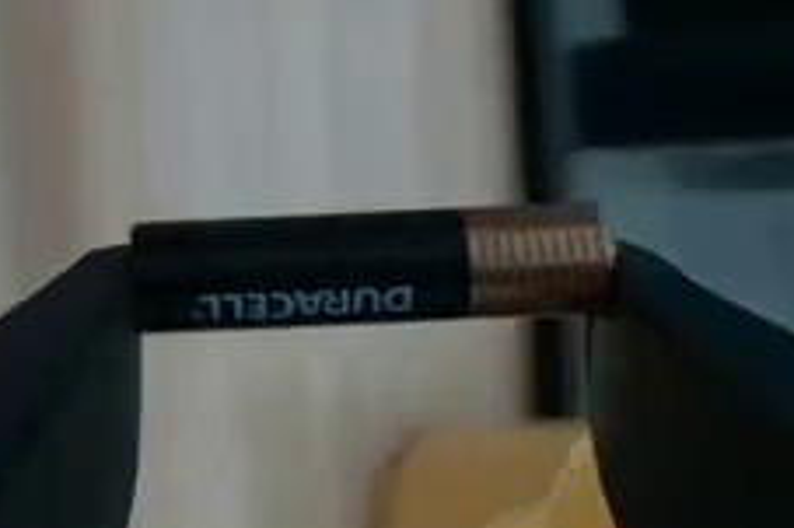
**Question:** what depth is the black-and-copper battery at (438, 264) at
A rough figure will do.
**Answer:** It's 10 cm away.

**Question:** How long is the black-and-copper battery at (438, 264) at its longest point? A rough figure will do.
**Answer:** I'd say 4 cm.

